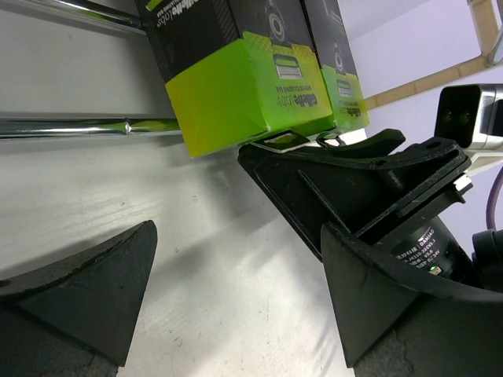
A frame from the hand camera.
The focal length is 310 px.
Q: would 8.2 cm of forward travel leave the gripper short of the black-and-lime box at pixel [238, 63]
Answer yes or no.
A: No.
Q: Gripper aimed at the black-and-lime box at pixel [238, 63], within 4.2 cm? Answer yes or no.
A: No.
